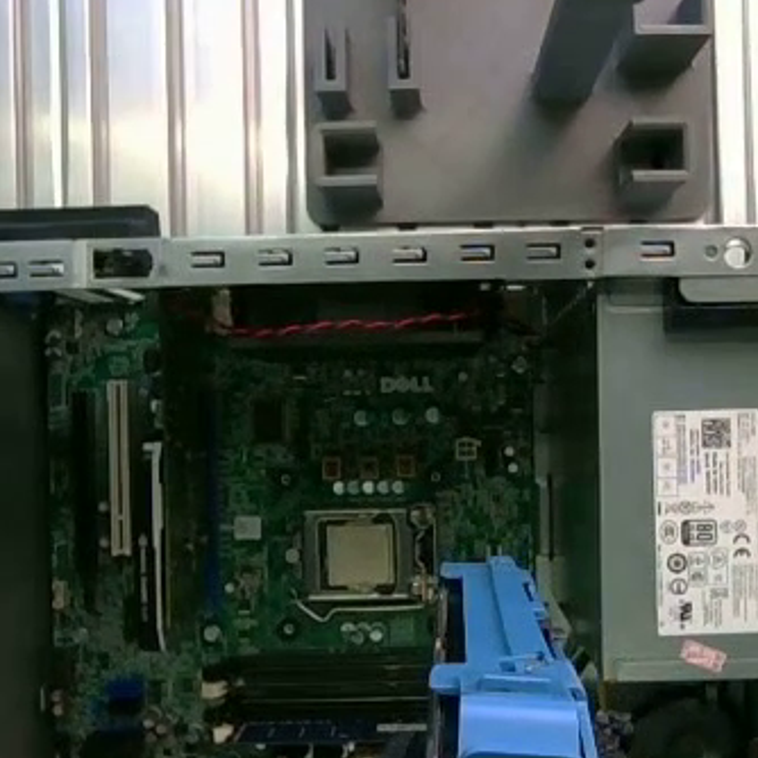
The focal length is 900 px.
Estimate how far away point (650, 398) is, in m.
0.309
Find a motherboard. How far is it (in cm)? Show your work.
Position in the image: (264, 489)
Endpoints: (53, 545), (534, 538)
Apparent span = √((534 - 53)² + (545 - 538)²) = 481 px
Real span ≈ 24.1 cm
Depth = focal length × real span / apparent span = 900 × 24.1 / 481 = 45.1 cm
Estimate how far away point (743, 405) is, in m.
0.309
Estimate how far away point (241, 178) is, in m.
0.461
